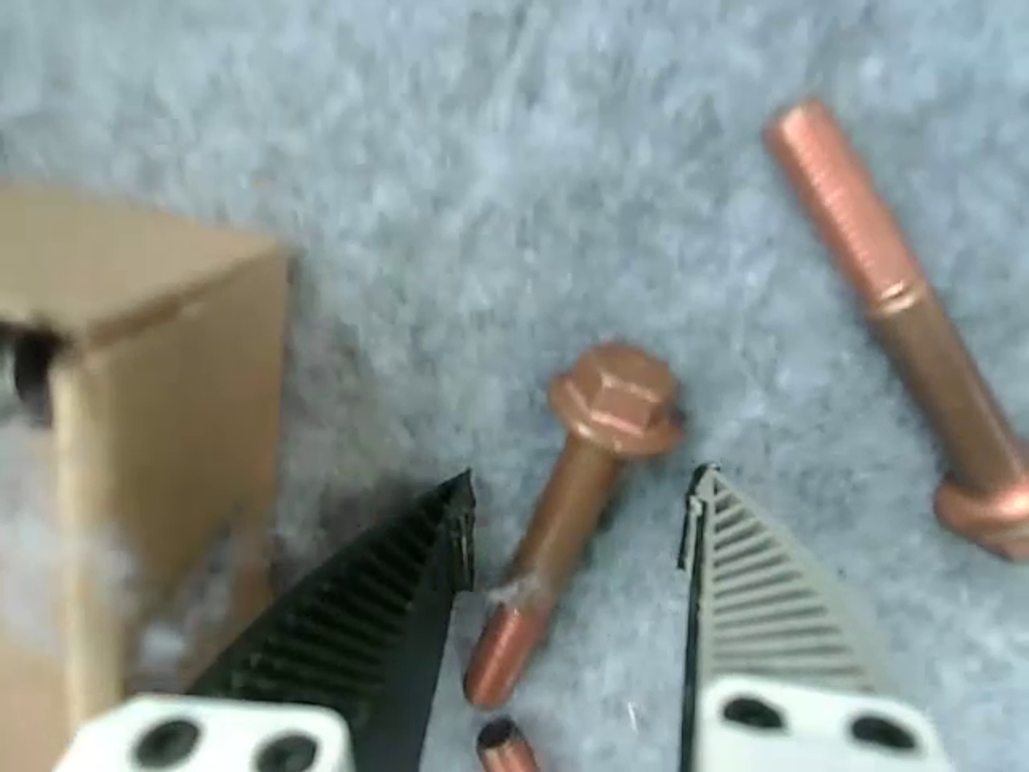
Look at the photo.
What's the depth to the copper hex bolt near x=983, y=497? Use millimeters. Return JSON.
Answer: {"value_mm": 107}
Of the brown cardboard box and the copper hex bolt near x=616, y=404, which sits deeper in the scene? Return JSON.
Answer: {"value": "copper hex bolt"}
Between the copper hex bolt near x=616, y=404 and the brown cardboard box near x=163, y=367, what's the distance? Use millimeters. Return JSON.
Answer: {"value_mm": 58}
